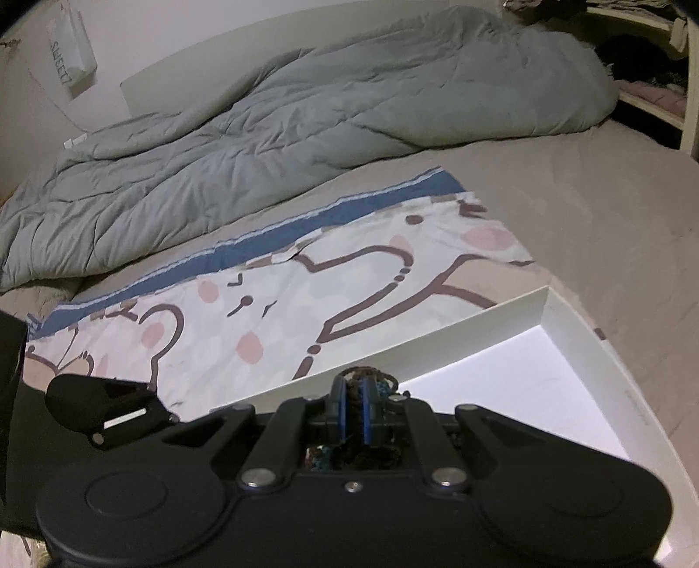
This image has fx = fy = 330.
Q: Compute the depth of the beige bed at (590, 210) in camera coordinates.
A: 0.394 metres
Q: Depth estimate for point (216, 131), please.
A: 0.685 metres
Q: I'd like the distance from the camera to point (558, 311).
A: 0.243 metres
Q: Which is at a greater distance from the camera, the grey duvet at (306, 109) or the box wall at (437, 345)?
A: the grey duvet
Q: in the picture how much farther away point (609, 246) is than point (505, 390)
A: 0.095 metres
